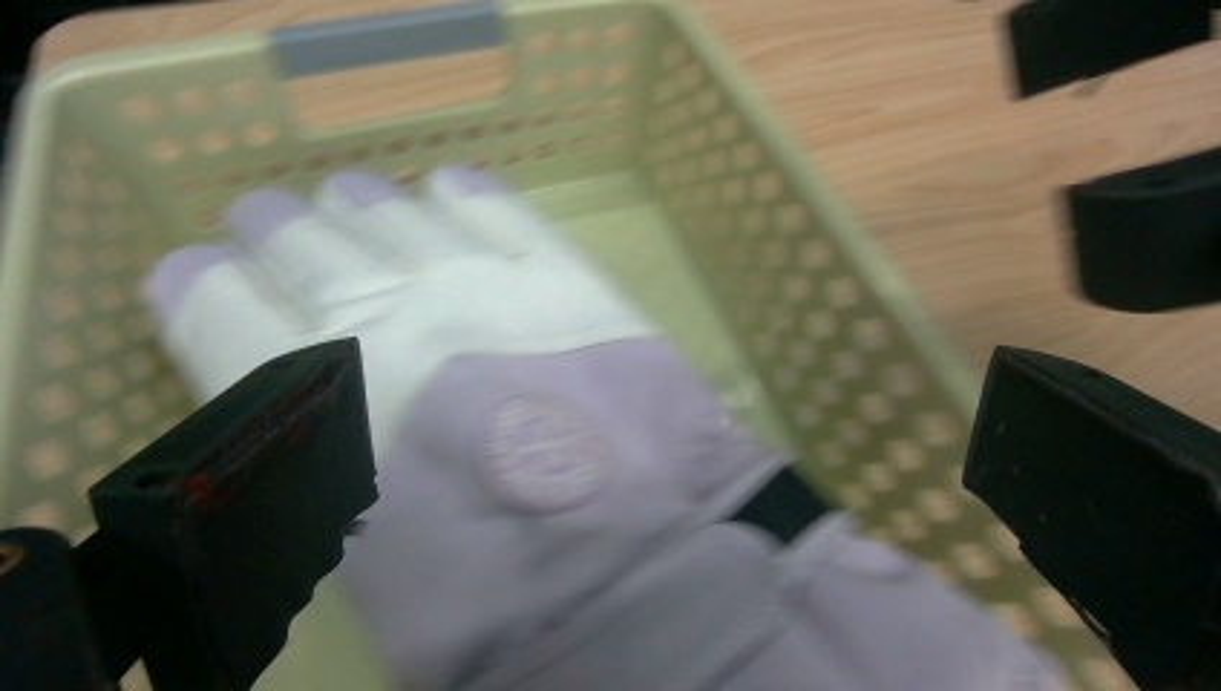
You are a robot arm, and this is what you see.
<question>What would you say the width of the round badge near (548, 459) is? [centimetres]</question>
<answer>2.9 cm</answer>
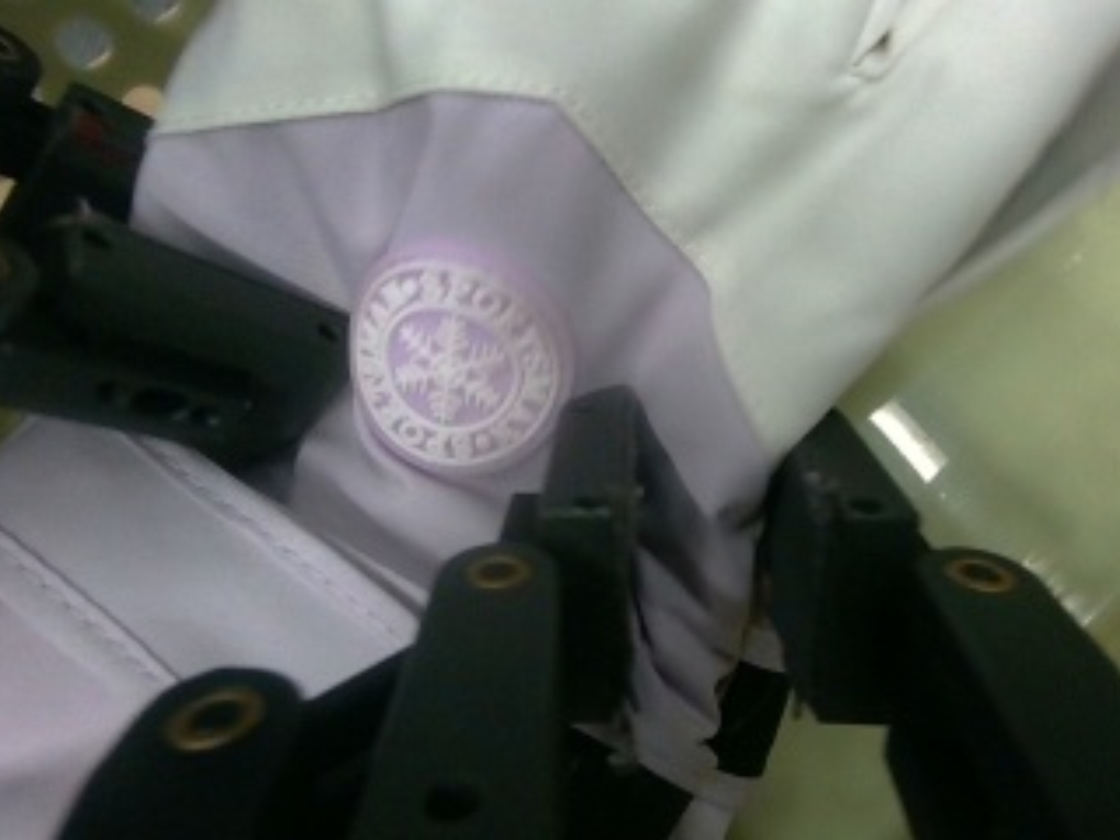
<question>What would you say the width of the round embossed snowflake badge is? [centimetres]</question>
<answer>2.5 cm</answer>
